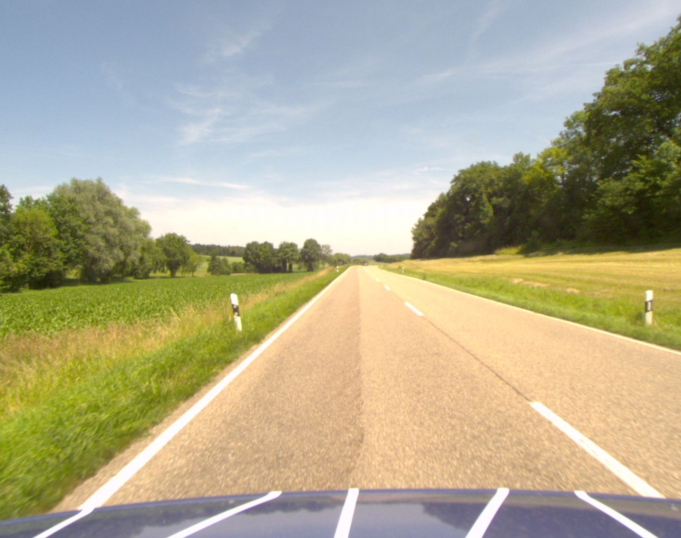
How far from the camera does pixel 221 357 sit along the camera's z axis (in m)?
7.47

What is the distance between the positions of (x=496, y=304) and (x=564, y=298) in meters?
2.73

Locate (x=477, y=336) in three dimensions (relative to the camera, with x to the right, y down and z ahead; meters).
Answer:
(3.11, 1.48, 9.59)

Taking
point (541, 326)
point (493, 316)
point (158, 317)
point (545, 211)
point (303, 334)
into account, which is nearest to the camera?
point (303, 334)

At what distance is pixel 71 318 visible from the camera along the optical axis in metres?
24.9

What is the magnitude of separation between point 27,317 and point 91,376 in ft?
65.0

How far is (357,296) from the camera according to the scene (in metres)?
20.0

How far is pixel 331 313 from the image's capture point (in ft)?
47.5

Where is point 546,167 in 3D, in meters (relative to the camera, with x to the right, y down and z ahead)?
(35.16, -16.91, 72.43)

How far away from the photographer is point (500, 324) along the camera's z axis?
37.6ft

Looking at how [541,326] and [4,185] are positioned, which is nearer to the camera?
[541,326]

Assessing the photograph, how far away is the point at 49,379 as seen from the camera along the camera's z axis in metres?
8.27

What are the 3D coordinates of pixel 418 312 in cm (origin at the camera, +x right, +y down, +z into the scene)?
(265, 139, 1408)

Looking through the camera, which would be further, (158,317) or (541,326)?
(158,317)

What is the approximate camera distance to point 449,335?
32.0ft

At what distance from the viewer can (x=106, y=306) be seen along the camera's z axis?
30118 mm

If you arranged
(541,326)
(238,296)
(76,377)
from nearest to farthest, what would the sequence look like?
(76,377)
(541,326)
(238,296)

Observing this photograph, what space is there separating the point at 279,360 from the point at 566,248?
5429 centimetres

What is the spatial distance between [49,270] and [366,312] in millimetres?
80744

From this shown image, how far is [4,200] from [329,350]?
244 ft

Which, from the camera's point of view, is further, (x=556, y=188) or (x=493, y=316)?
(x=556, y=188)

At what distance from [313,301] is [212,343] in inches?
400

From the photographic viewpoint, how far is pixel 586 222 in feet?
199
